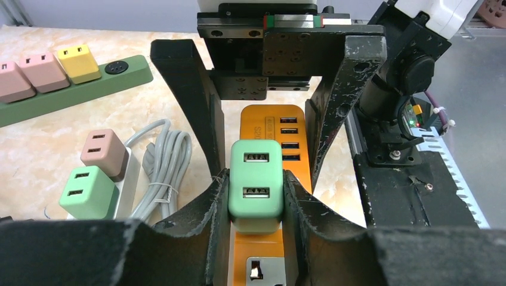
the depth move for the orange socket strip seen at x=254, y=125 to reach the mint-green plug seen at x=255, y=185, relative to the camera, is closer
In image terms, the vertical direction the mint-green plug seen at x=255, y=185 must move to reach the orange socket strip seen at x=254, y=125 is up.
